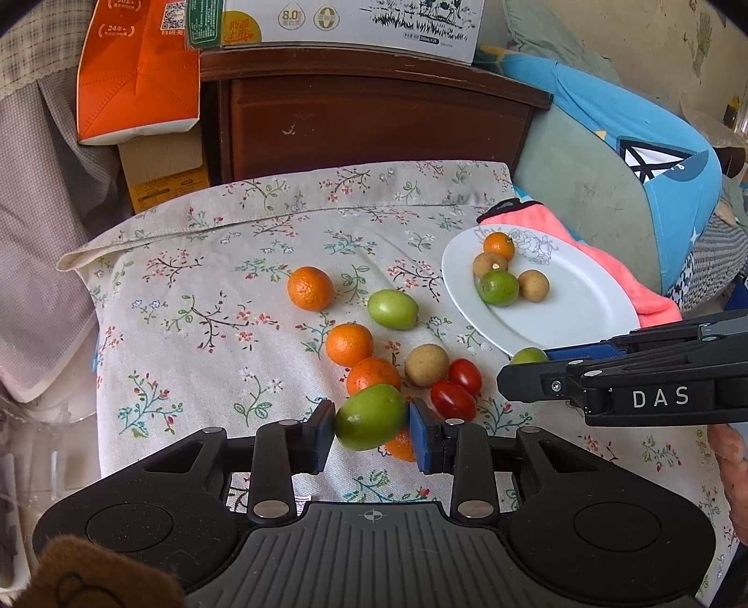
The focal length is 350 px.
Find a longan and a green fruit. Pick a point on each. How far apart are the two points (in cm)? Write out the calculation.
Longan: at (427, 365), depth ≈ 20.8 cm
Green fruit: at (370, 417), depth ≈ 13.7 cm
Offset across the image ≈ 3.5 cm
Depth offset = 20.8 − 13.7 = 7.1 cm
Total distance = √(offset across the image² + depth offset²) = √(3.5² + 7.1²) = 7.9 cm
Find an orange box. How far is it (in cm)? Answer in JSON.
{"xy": [136, 70], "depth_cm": 26.4}
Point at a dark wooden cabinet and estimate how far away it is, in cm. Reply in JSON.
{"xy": [374, 117], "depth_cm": 36.0}
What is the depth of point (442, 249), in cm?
33.1
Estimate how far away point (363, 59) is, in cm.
28.7
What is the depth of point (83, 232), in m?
0.323
